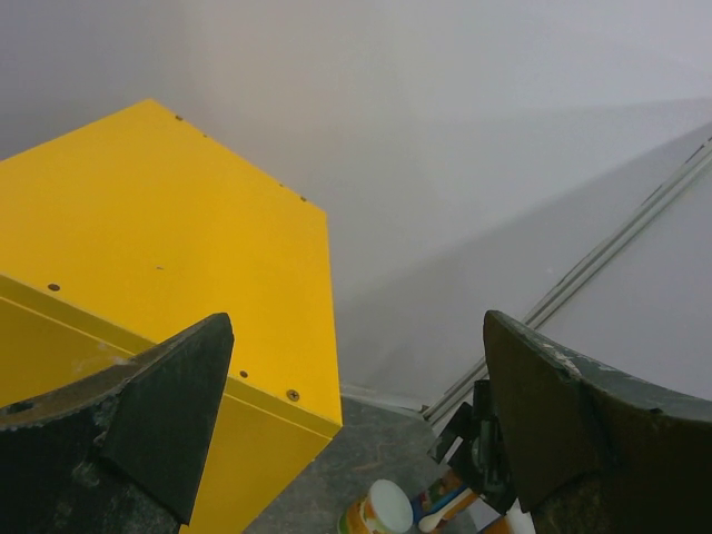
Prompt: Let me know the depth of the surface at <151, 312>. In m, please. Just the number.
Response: 0.234

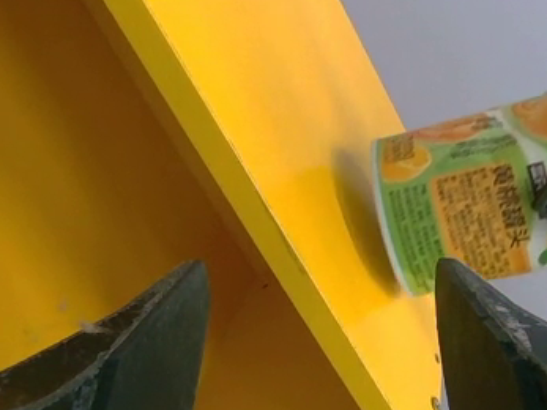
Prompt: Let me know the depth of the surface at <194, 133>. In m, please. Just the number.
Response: 0.200

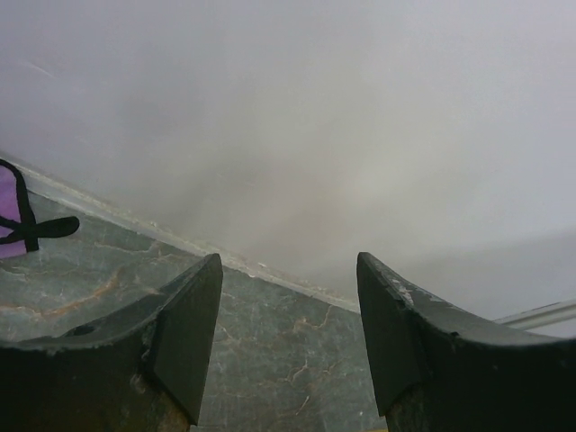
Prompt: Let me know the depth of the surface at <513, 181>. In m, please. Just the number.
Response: 0.366

